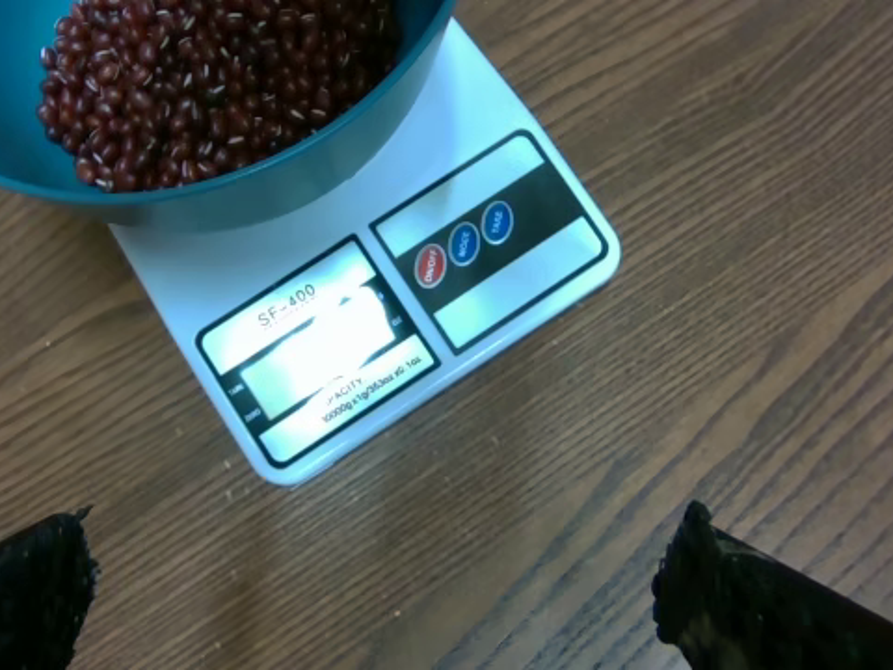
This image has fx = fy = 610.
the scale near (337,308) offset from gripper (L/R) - left 1.7 cm
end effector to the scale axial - 12.4 cm
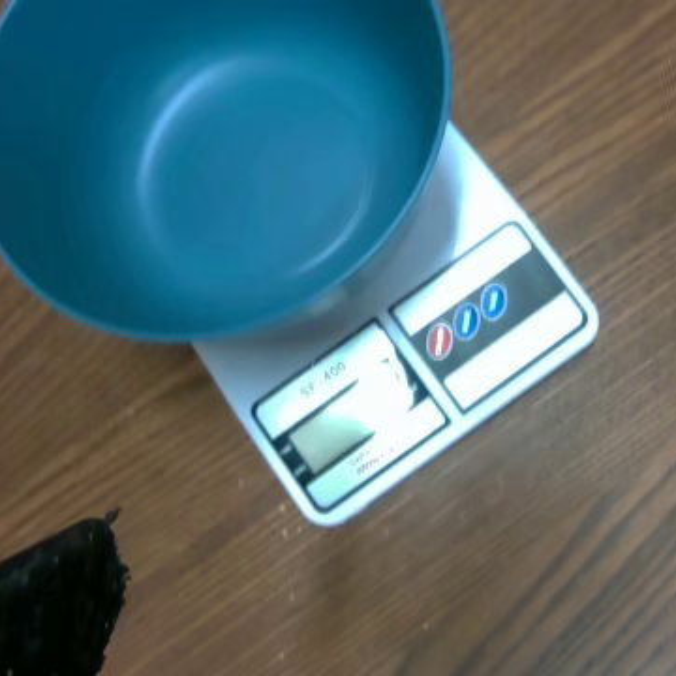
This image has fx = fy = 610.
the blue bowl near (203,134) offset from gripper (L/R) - left 9.6 cm
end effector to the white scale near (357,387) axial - 15.4 cm
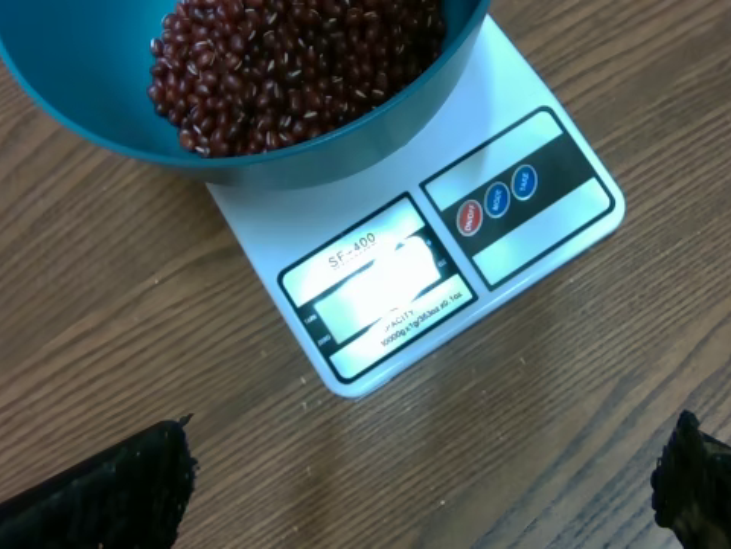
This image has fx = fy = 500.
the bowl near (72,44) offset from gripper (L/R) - left 12.9 cm
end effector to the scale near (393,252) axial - 12.4 cm
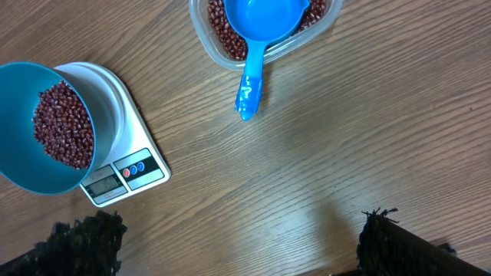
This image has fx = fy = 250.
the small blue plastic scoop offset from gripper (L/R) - right 2.3 cm
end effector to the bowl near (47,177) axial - 21.6 cm
